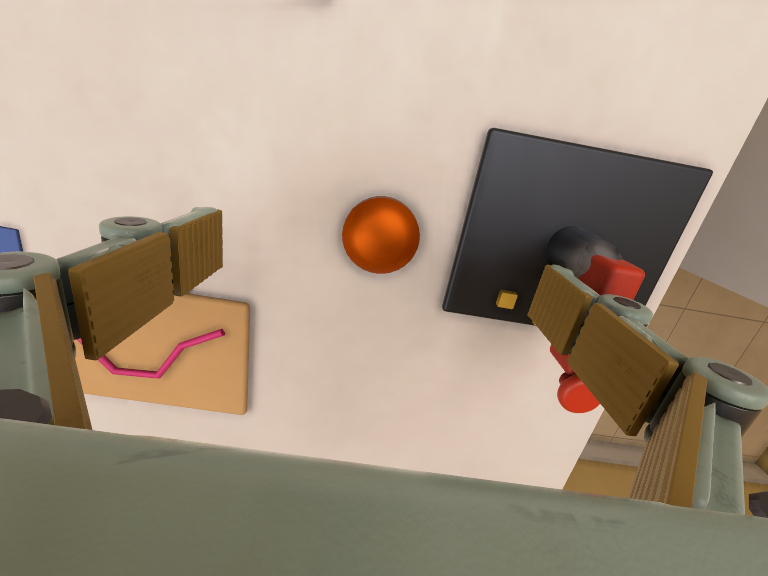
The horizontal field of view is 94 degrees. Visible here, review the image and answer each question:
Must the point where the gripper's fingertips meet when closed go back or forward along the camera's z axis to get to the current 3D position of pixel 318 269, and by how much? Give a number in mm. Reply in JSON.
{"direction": "forward", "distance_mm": 67}

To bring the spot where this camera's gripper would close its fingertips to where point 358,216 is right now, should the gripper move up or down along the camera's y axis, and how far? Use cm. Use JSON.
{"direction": "up", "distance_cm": 3.5}

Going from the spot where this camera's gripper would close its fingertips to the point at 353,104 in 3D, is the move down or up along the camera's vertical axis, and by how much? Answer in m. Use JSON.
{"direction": "up", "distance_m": 0.102}

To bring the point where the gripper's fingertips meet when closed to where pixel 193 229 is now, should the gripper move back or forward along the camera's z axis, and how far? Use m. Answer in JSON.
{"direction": "back", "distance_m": 0.039}

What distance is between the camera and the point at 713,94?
0.220 m

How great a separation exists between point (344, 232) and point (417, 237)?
0.050m

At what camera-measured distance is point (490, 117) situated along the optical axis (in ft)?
0.740

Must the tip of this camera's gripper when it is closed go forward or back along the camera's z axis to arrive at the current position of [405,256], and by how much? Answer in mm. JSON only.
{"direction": "forward", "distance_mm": 48}

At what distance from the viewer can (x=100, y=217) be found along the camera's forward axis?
252 mm

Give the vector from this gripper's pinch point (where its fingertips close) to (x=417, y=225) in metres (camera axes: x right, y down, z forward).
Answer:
(0.023, -0.030, 0.045)

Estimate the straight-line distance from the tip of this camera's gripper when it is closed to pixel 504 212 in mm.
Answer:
99

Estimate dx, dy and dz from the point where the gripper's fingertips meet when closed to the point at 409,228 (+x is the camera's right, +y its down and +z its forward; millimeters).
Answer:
(17, -27, 41)

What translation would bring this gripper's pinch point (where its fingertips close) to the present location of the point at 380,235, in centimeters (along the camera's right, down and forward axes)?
(-0.2, -2.2, 4.0)

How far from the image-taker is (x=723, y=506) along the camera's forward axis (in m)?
0.075

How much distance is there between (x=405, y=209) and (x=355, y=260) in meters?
0.049

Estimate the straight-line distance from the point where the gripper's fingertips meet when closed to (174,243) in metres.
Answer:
0.101

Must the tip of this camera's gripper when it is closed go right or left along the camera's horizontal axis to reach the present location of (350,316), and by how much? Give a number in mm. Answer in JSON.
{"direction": "left", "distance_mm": 26}

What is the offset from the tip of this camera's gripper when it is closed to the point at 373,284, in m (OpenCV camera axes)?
(-0.008, 0.010, 0.071)

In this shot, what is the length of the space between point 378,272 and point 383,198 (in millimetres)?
52

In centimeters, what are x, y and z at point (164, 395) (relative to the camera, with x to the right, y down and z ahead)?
(-18.6, 9.1, 30.3)
